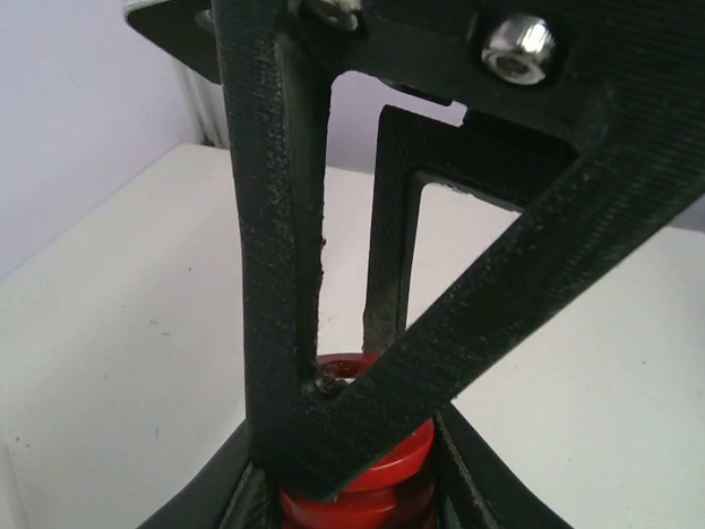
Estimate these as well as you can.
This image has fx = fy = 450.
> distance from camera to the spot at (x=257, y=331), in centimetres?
Depth: 6.6 centimetres.
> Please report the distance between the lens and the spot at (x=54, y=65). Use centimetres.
About 47.9 centimetres.
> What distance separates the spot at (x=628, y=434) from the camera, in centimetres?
I'd estimate 31.7 centimetres.
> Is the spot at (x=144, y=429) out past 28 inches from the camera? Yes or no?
No
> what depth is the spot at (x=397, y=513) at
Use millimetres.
I'd estimate 75 millimetres.
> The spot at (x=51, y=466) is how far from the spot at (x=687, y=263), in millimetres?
The distance is about 588 millimetres.
